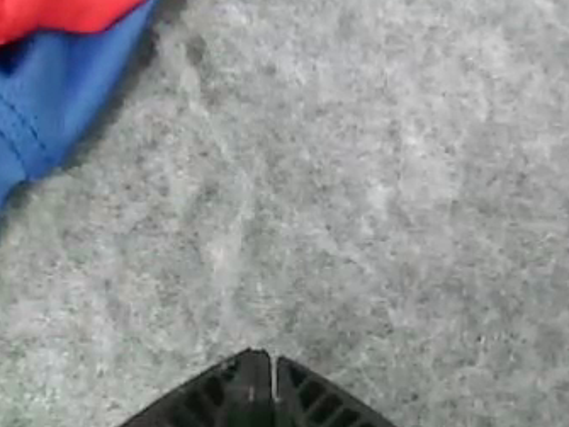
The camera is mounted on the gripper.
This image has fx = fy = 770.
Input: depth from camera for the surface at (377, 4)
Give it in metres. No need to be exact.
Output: Around 0.16 m.
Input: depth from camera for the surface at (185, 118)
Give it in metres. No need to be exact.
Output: Around 0.16 m.
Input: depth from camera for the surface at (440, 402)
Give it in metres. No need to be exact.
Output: Around 0.15 m.
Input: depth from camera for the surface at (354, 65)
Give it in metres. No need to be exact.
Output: Around 0.16 m.
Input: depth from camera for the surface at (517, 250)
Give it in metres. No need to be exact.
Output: Around 0.15 m.
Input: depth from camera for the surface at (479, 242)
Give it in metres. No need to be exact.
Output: Around 0.15 m.
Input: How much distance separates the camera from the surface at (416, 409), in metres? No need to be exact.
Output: Around 0.15 m.
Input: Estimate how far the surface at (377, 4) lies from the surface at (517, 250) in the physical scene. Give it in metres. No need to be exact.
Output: Around 0.06 m.
